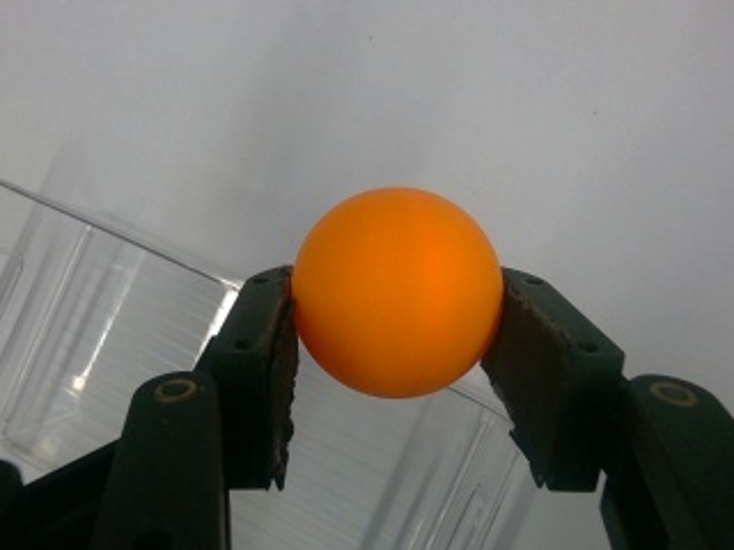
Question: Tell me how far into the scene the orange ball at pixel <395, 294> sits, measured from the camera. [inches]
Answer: about 3.0 in

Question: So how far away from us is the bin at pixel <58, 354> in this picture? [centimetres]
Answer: about 29.4 cm

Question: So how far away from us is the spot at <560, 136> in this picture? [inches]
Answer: about 10.4 in

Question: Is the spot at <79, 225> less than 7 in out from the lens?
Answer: nope

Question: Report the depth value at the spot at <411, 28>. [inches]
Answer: about 10.9 in

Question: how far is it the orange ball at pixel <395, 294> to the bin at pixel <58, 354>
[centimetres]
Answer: about 29.4 cm

